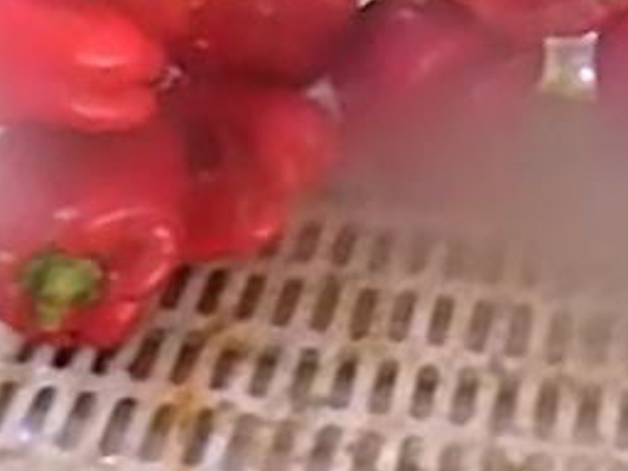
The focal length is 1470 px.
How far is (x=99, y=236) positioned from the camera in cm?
55.7

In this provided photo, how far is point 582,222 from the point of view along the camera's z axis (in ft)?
1.970

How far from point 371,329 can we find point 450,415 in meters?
0.053

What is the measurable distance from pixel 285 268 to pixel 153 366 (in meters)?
0.070

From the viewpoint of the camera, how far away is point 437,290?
601mm

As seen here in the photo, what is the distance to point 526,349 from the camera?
577 mm

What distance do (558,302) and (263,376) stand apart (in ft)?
0.403

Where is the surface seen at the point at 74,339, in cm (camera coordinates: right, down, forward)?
(-9.1, 4.0, 57.6)

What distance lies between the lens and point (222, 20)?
584 mm

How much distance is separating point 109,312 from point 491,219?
6.36 inches

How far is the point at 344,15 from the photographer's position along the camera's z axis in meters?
0.620

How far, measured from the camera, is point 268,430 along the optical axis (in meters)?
0.558

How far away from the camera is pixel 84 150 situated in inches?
23.35

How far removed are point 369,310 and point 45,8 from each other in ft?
0.555

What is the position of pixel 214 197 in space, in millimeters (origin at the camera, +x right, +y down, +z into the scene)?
(-40, -15, 600)

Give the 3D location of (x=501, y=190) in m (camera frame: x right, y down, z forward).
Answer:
(0.078, -0.019, 0.614)

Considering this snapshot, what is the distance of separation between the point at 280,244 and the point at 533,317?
108 millimetres

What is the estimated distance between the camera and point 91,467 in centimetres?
54.6
